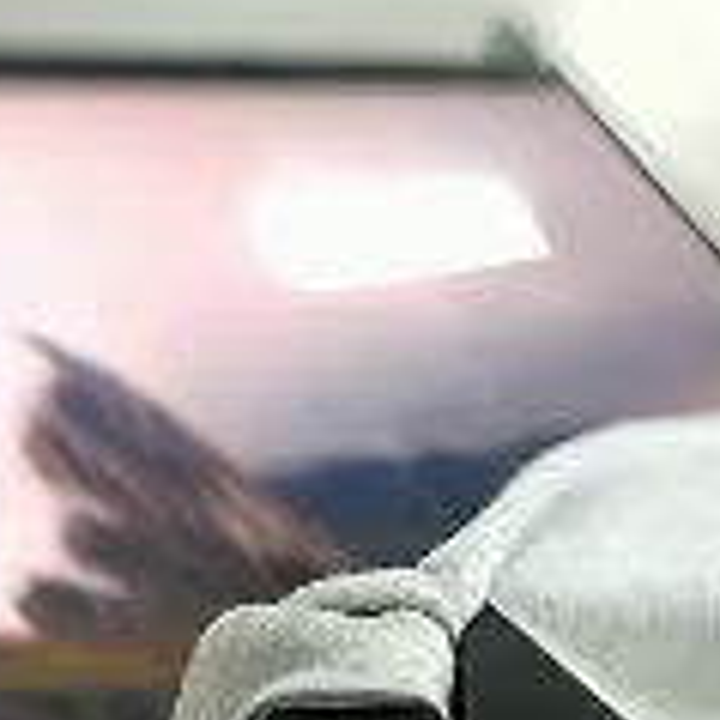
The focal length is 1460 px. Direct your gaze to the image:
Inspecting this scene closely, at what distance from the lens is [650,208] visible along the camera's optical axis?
141.3cm

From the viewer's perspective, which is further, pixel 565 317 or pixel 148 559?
pixel 565 317

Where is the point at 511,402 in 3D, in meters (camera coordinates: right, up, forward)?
(0.115, -0.032, 1.106)

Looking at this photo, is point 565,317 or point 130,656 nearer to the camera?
point 130,656

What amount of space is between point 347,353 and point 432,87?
0.433m

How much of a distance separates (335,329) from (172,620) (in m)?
0.312

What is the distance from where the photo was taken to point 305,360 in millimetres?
1046

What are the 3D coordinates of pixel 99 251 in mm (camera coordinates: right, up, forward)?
(-183, 76, 1039)

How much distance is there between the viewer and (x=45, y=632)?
80.3 cm

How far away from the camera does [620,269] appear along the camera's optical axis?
4.287ft

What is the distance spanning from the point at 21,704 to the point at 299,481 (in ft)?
0.847

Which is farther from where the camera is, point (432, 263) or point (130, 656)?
point (432, 263)

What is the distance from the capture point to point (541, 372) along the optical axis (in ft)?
3.770

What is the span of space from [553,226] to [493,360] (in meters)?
0.227

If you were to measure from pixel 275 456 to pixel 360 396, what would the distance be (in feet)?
0.336

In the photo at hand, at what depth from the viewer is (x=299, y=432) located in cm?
99.2

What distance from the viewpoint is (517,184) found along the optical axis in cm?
134.0

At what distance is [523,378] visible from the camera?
3.723 feet

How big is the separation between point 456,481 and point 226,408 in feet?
0.559

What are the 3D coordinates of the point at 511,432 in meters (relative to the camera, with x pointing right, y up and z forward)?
(0.113, -0.054, 1.082)

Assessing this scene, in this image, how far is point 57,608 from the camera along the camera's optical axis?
81.7 cm
